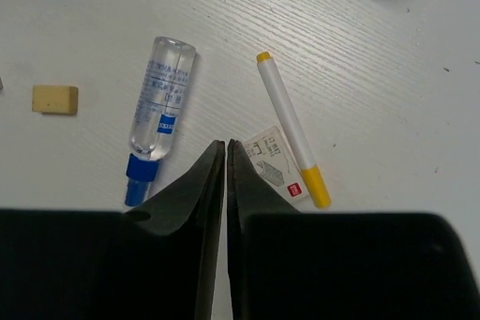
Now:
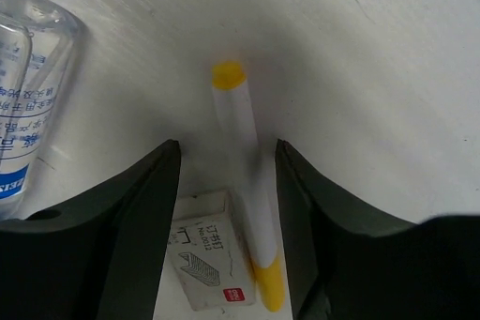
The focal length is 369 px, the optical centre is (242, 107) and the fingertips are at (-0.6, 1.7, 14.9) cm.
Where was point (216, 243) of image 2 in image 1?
[276, 150]
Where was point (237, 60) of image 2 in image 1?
[265, 52]
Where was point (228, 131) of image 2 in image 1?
[267, 82]
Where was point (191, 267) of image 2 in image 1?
[265, 173]
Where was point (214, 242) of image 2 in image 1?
[274, 149]
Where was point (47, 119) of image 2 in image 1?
[184, 92]
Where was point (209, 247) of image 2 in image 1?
[272, 153]
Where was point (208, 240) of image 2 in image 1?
[271, 149]
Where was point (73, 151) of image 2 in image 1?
[192, 122]
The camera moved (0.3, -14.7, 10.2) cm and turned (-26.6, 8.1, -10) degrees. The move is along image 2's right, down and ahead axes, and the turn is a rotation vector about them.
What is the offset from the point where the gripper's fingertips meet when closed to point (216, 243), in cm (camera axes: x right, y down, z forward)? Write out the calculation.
Match in image 1: (276, 150)
Lens distortion: small
With the camera's turn undone = (276, 150) rotated by (26.6, -8.1, 10) degrees = (231, -25)
Disparity in y = -25 - 243 = -268 px
Pixels from centre = -25 - 107 = -132 px
Depth = (focal length * move down - pixels from centre * move ahead) / disparity = (369 * (-14.7) - (-132) * 10.2) / (-268) = (-5424.3 - (-1346.4)) / (-268) = -4077.9 / (-268) = 15.2 cm
Right of the camera = (x - centre x) * depth / focal length = (216 - 242) * 15.2 / 369 = -1.1 cm
Down from the camera = (y - centre y) * depth / focal length = (243 - 107) * 15.2 / 369 = 5.6 cm
From the fingertips = (right, down, depth) - fingertips = (-1.1, 5.6, 15.2) - (-0.6, 1.7, 14.9) = (-0.5, 3.9, 0.3) cm
If I closed now, would that point be between the fingertips? no
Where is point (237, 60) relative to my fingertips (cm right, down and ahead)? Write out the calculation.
Match in image 1: (265, 52)
Lens distortion: small
With the camera's turn undone = (265, 52) rotated by (26.6, -8.1, 10) degrees = (240, -150)
Disparity in y = -150 - 60 = -210 px
Pixels from centre = -150 - 107 = -257 px
Depth = (focal length * move down - pixels from centre * move ahead) / disparity = (369 * (-14.7) - (-257) * 10.2) / (-210) = (-5424.3 - (-2621.4)) / (-210) = -2802.9 / (-210) = 13.3 cm
Right of the camera = (x - centre x) * depth / focal length = (237 - 242) * 13.3 / 369 = -0.2 cm
Down from the camera = (y - centre y) * depth / focal length = (60 - 107) * 13.3 / 369 = -1.7 cm
From the fingertips = (right, down, depth) - fingertips = (-0.2, -1.7, 13.3) - (-0.6, 1.7, 14.9) = (0.4, -3.4, -1.6) cm
If I closed now, would that point be between the fingertips? no
